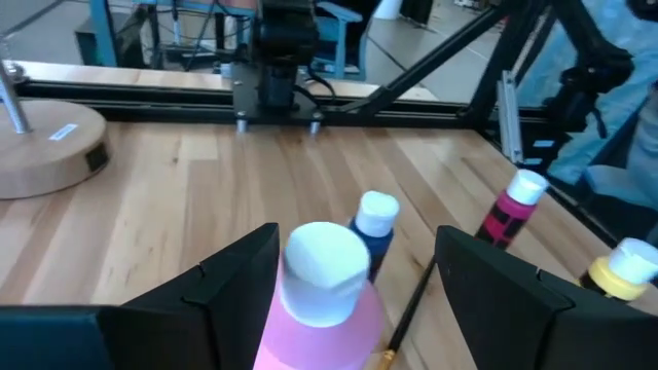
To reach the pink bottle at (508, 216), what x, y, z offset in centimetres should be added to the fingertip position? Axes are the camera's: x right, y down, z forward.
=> (15.4, 0.7, 19.7)
